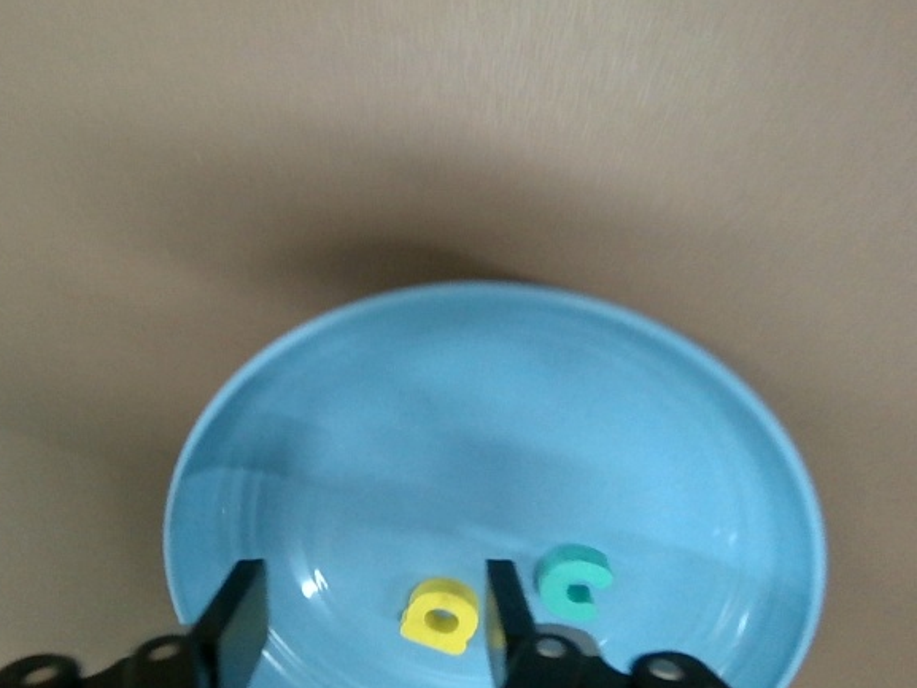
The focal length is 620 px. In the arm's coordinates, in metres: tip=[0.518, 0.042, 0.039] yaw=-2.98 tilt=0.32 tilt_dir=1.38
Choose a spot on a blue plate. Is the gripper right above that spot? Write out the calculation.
Blue plate: at (434, 429)
Going straight down, the gripper lands at: (396, 494)
Error right in the image ≈ 0.012 m
Error up in the image ≈ 0.024 m
Image right, in the arm's axes = (cos(yaw), sin(yaw)) = (cos(-2.98), sin(-2.98)) = (-0.987, -0.161)
Image up, in the arm's axes = (-sin(yaw), cos(yaw)) = (0.161, -0.987)
Move = error right * image right + error up * image up = 0.012 * (-0.987, -0.161) + 0.024 * (0.161, -0.987) = (-0.008, -0.026) m
New position = tip + move = (0.518, 0.042) + (-0.008, -0.026) = (0.510, 0.016) m
Length of the move = sqrt((-0.008)^2 + (-0.026)^2) = 0.027 m
Lined up (within 0.02 m)? 0.027 >= 0.02, so no
